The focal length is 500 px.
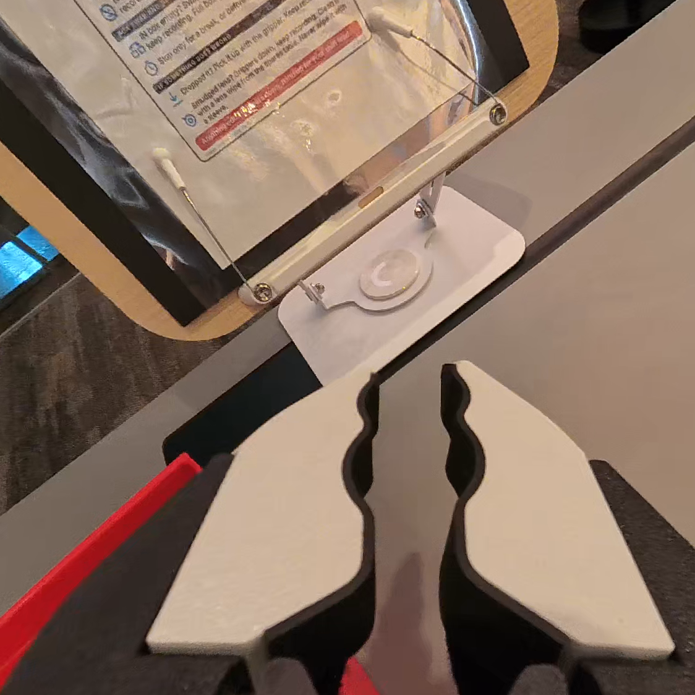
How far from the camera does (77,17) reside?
11.50 inches

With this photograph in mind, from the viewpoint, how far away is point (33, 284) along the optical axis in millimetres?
2919

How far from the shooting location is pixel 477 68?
1.097 feet

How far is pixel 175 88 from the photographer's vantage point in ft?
1.01

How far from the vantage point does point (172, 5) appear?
29.9cm

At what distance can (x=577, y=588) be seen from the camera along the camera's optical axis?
6.2 centimetres

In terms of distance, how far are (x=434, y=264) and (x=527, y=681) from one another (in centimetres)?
44.8

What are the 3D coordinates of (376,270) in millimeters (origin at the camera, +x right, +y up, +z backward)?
(34, 69, -501)

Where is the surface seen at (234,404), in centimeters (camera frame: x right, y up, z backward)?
(-10.4, -6.2, -49.9)

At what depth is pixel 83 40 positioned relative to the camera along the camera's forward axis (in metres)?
0.30

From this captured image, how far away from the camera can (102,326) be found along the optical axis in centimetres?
230.8

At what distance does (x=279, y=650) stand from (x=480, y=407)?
0.207 feet

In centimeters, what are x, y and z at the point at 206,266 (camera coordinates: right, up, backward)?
(-8.4, 4.6, -33.7)

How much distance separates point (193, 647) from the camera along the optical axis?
62 mm
